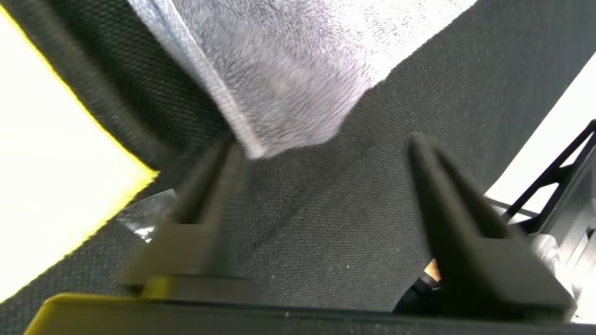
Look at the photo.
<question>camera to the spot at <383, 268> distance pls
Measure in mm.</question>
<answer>about 200 mm</answer>
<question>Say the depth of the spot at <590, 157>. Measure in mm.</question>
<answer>about 341 mm</answer>
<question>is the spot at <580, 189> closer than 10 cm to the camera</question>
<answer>no</answer>
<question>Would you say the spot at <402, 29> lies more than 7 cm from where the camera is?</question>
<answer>yes</answer>
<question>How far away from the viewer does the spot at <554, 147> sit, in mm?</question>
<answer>about 357 mm</answer>
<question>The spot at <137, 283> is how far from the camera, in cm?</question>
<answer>about 6.5 cm</answer>
